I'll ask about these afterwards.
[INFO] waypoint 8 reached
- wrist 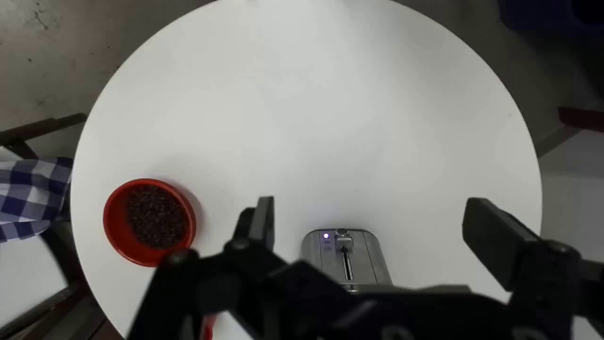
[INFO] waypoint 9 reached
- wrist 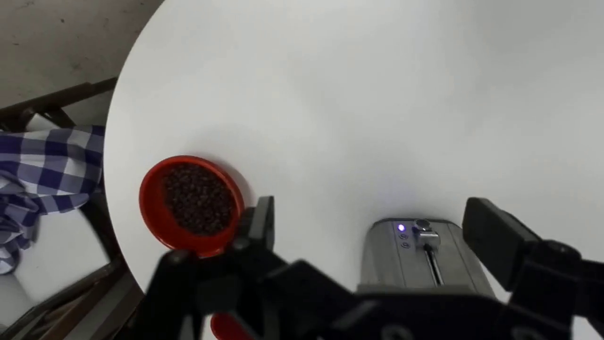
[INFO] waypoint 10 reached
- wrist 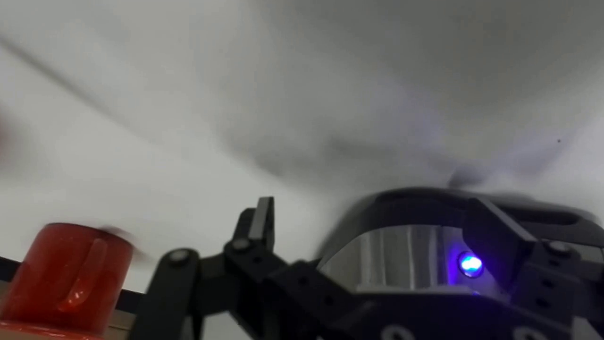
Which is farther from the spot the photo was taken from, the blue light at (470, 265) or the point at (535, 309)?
The blue light at (470, 265)

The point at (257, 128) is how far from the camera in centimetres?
Approx. 15.3 centimeters

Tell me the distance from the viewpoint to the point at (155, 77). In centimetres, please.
Approx. 13.3 centimeters

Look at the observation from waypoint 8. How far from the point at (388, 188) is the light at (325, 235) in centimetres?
Approx. 14.5 centimeters

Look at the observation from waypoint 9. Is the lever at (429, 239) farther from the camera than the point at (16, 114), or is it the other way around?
The point at (16, 114)

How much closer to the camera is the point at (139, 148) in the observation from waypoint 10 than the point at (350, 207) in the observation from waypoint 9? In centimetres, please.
37.4 centimeters

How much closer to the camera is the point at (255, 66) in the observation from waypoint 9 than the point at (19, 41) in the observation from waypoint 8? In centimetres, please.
77.5 centimeters

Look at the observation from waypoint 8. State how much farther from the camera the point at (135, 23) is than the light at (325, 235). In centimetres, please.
Approx. 59.9 centimeters

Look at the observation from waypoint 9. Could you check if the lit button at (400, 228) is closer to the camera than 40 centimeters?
No

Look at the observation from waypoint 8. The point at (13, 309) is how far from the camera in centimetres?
Approx. 92.3 centimeters

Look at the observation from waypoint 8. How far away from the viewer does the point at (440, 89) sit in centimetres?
Approx. 58.5 centimeters

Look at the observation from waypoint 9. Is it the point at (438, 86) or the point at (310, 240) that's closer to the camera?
The point at (438, 86)

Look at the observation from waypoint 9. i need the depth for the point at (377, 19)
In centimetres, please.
Approx. 44.7 centimeters

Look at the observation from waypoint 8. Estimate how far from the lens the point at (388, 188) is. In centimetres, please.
Approx. 64.0 centimeters

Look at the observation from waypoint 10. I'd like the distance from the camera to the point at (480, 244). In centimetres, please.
Approx. 14.6 centimeters

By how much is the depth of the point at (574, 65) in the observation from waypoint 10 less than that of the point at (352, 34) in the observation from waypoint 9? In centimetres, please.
34.9 centimeters

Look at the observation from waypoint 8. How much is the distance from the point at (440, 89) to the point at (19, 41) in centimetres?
Approx. 148.0 centimeters

